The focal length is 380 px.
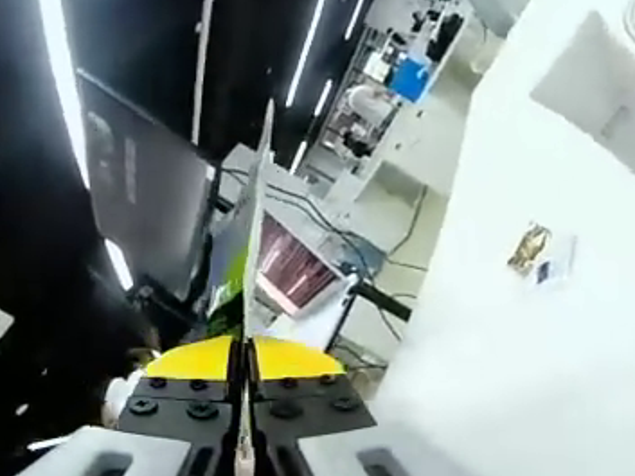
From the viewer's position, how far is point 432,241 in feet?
10.26

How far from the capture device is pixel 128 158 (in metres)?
0.68

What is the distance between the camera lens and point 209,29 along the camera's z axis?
3.07 metres

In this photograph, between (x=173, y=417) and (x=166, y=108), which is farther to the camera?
(x=166, y=108)

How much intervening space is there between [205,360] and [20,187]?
9.546ft

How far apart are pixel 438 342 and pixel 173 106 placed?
11.831ft

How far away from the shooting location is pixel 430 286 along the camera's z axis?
0.70 m

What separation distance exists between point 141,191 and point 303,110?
17.443ft

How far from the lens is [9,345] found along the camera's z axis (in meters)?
2.88

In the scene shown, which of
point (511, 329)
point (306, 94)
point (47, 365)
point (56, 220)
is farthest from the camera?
point (306, 94)

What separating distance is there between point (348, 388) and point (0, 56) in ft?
7.79

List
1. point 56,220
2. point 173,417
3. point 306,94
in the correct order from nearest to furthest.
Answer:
point 173,417 → point 56,220 → point 306,94

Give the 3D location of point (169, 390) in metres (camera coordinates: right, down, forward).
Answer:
(-0.032, 0.037, 0.078)

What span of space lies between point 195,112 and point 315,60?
252.5 centimetres

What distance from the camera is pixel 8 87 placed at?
1545mm

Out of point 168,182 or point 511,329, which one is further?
point 168,182

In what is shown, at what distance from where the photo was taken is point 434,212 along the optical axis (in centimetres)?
349.3

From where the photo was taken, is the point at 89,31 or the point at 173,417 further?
the point at 89,31

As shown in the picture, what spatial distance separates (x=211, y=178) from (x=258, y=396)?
1.841 feet

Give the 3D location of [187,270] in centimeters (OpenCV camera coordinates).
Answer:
(-31.6, 8.6, 90.4)

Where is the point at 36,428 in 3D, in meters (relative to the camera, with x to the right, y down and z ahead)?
(-3.498, 2.827, 3.634)

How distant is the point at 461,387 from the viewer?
40.8cm

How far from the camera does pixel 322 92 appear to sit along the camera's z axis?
18.845 feet
